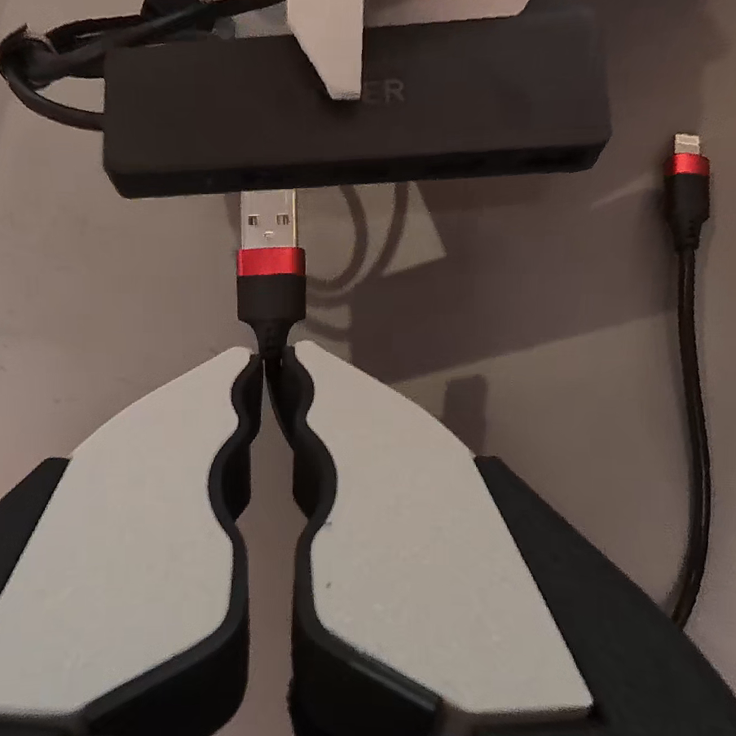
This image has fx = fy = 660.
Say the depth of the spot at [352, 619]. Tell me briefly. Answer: The spot at [352, 619] has a depth from the camera of 7.0 centimeters.
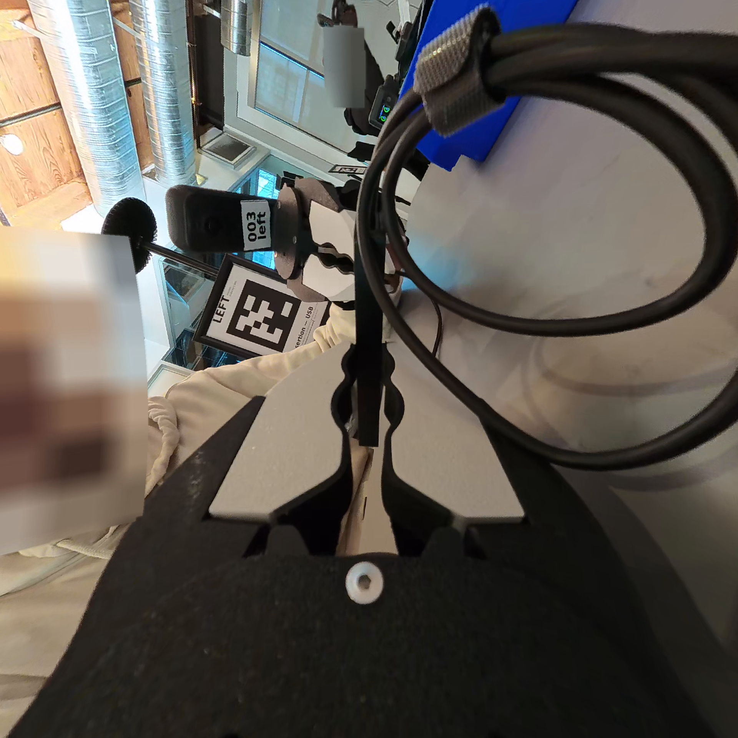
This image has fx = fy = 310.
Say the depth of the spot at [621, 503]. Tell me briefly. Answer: The spot at [621, 503] has a depth from the camera of 9.1 centimeters.
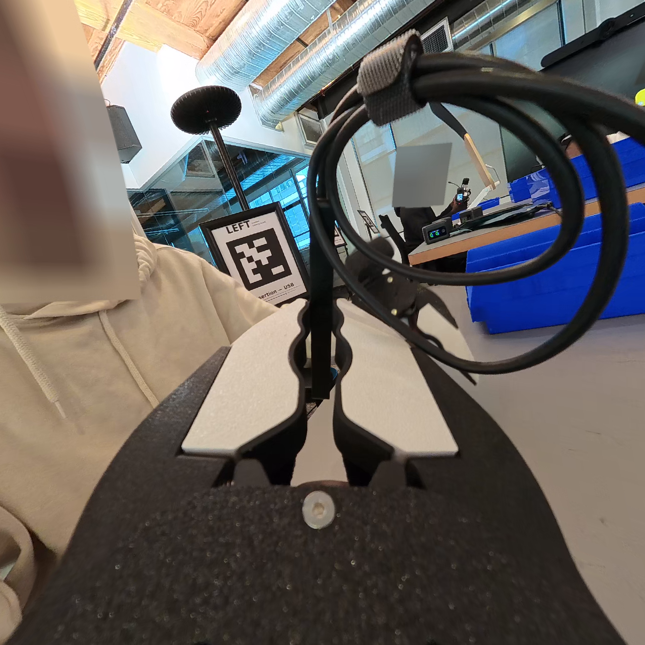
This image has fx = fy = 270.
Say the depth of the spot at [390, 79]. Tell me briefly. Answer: The spot at [390, 79] has a depth from the camera of 6.7 centimeters.
